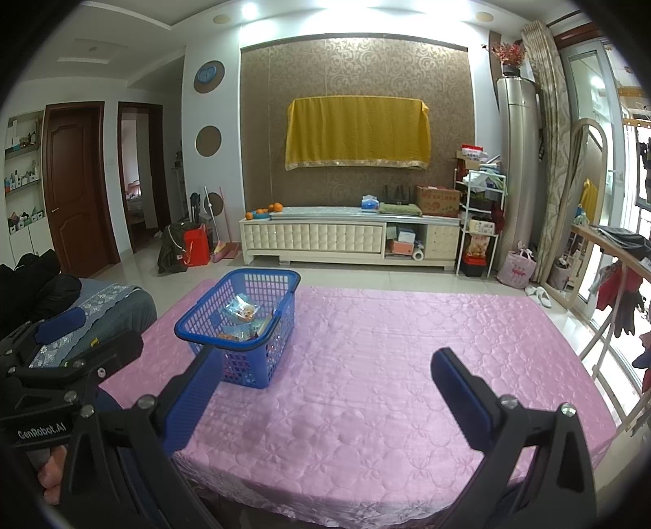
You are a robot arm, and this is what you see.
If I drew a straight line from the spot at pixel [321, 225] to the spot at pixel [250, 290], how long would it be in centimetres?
131 centimetres

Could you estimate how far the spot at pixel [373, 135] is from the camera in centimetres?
172 centimetres

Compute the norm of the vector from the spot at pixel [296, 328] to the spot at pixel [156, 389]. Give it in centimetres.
35 centimetres

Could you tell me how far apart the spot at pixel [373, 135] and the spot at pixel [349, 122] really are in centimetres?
22 centimetres

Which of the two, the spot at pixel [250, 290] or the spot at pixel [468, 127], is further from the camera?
the spot at pixel [468, 127]

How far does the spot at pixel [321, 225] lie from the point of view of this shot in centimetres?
182 centimetres

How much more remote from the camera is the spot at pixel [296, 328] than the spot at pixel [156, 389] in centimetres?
20 centimetres

